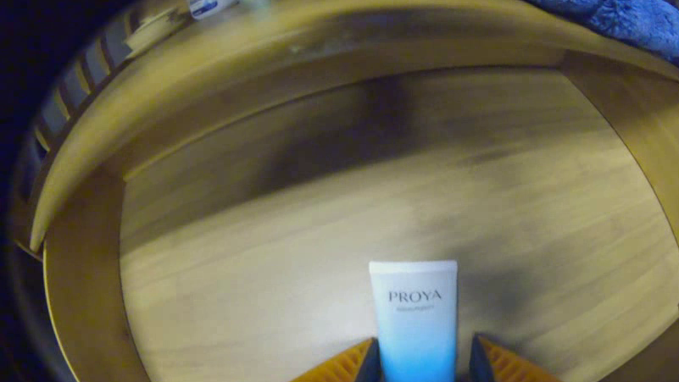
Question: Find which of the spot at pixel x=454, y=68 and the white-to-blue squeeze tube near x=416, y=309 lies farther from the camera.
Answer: spot at pixel x=454, y=68

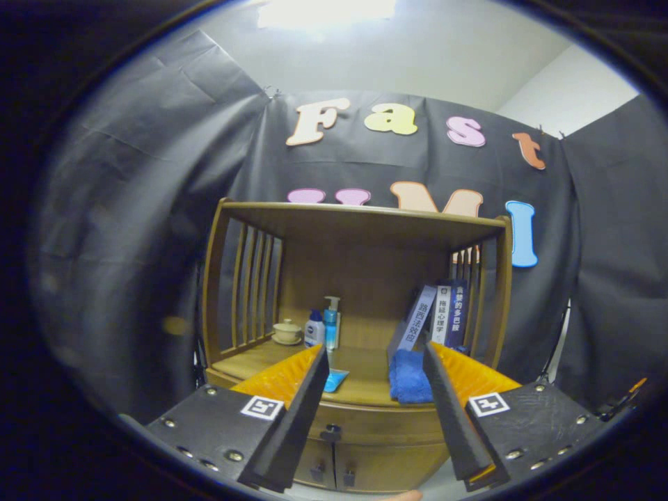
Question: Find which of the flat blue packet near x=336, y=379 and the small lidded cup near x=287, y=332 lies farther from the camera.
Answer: small lidded cup

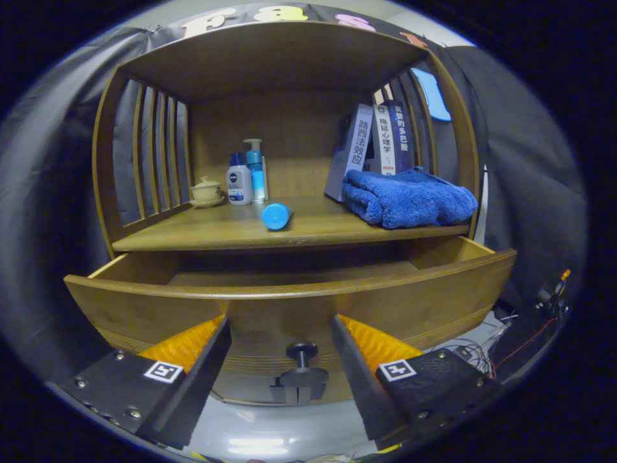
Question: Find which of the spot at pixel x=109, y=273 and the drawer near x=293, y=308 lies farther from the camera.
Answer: spot at pixel x=109, y=273

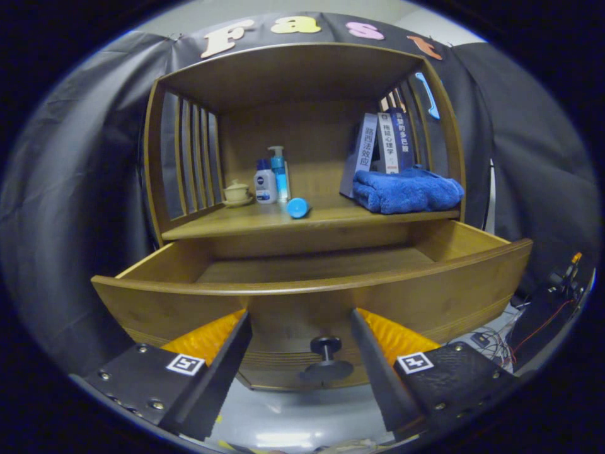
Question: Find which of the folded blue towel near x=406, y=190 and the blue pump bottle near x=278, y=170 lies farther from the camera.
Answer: blue pump bottle

